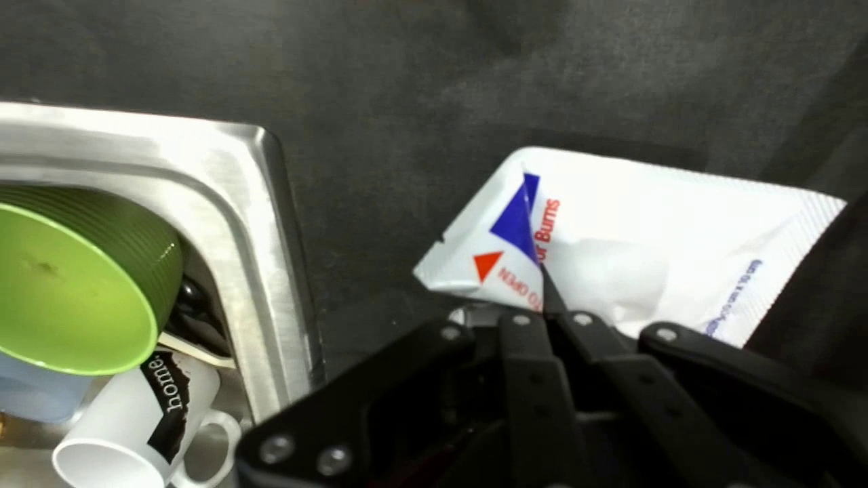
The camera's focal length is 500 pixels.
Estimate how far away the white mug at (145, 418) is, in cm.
40.5
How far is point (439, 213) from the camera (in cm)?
20.4
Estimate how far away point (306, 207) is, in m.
0.205
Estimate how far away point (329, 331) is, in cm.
24.7
